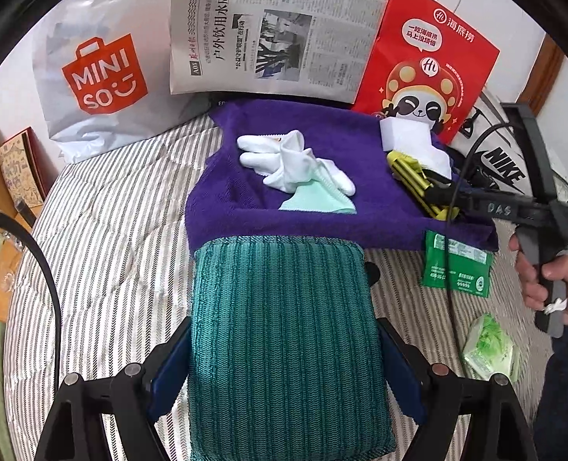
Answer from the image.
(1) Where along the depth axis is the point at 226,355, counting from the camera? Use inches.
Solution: Around 3.3 inches.
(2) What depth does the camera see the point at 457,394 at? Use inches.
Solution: That's 1.9 inches.
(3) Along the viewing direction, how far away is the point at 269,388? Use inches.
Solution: 3.0 inches, roughly.
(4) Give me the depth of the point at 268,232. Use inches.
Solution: It's about 7.0 inches away.
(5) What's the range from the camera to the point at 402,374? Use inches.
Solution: Roughly 2.7 inches.
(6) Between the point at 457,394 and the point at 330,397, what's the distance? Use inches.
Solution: Roughly 1.9 inches in a straight line.
